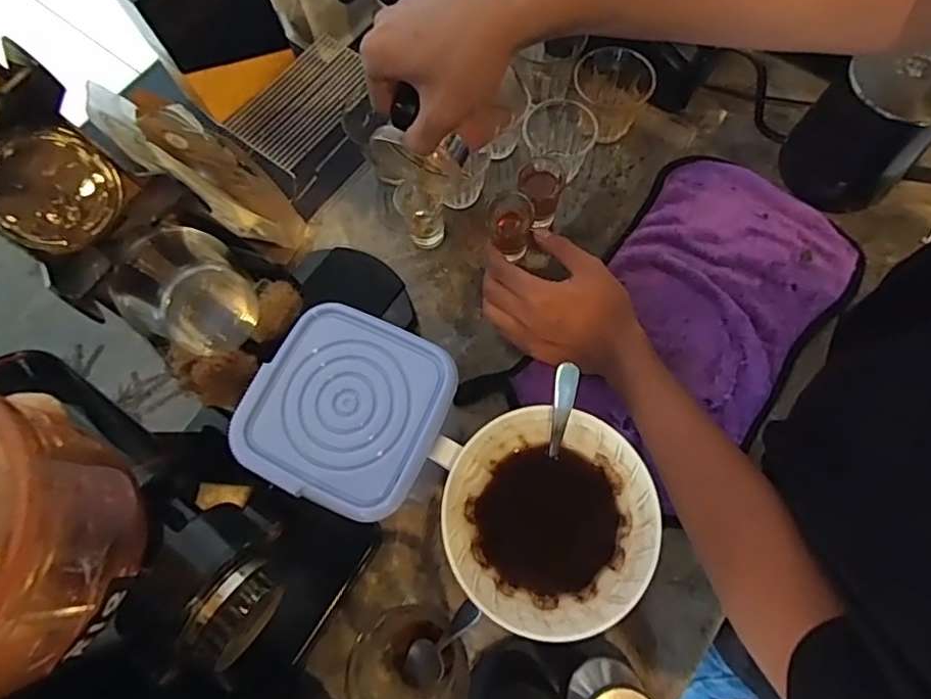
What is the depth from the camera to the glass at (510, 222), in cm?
53.5
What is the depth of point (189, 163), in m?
0.503
